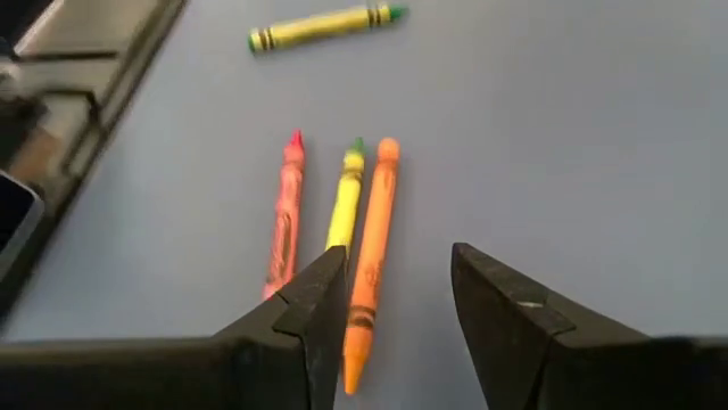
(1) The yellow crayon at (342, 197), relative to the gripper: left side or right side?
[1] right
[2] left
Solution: [2]
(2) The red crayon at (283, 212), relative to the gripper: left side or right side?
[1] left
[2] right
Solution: [1]
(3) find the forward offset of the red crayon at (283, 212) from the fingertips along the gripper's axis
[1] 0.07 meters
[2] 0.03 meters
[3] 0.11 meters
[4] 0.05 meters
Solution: [2]
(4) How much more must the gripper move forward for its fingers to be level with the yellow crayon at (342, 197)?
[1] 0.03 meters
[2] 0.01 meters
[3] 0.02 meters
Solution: [1]
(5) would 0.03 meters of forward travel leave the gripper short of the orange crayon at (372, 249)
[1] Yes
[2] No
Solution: [2]
